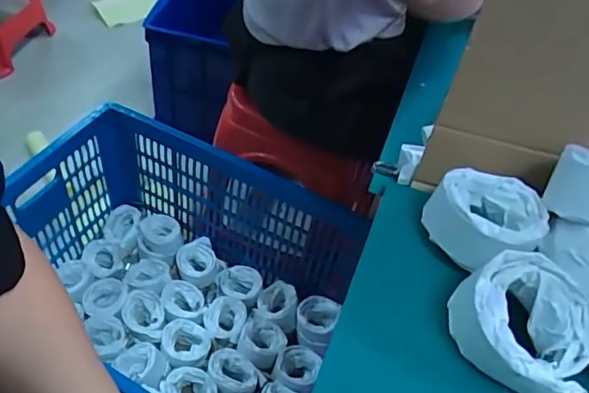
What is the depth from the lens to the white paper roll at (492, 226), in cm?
45.6
